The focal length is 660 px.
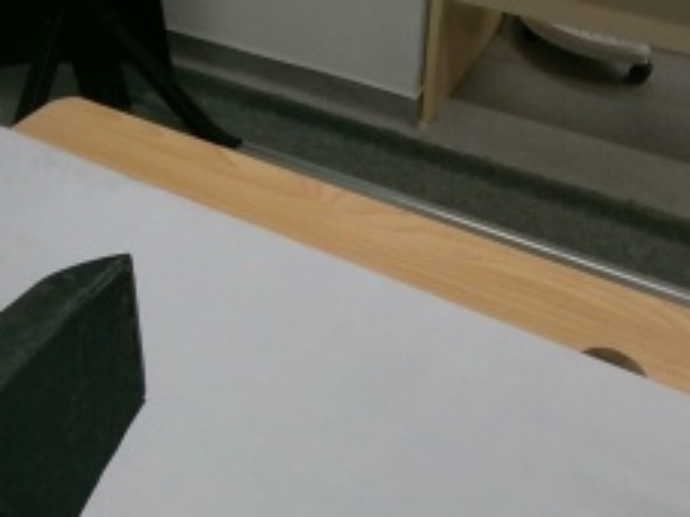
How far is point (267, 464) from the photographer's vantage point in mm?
358

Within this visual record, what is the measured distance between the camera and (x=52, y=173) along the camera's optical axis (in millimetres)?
528

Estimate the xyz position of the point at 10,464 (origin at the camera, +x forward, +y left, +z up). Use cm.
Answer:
(6.6, 3.3, -2.0)

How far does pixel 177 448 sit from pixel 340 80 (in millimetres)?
1361

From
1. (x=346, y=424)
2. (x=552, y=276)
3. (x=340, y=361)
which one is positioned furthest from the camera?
(x=552, y=276)

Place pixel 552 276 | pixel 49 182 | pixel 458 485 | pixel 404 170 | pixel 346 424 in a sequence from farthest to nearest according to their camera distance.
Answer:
pixel 404 170, pixel 49 182, pixel 552 276, pixel 346 424, pixel 458 485

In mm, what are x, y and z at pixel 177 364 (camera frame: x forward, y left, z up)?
(404, 101, -64)

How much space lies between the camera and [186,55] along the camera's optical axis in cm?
178.0

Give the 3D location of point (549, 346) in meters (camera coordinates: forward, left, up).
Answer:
(0.411, -0.129, -0.055)

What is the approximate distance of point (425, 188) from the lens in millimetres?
1461

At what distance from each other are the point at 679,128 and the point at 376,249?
140.1cm

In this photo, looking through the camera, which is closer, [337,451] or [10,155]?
[337,451]

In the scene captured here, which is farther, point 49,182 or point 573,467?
point 49,182

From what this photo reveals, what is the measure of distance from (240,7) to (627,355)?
141.4 centimetres

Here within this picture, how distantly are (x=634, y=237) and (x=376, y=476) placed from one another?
1169 millimetres

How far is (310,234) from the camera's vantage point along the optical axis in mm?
507

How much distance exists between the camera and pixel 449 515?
33.8cm

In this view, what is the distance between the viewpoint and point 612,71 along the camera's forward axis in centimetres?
177.7

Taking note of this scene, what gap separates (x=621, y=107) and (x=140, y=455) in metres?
1.612

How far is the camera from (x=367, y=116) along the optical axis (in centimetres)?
164.0

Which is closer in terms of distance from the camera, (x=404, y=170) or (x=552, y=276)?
(x=552, y=276)

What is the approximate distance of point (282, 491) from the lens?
0.349 metres

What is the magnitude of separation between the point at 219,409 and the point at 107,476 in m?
0.067
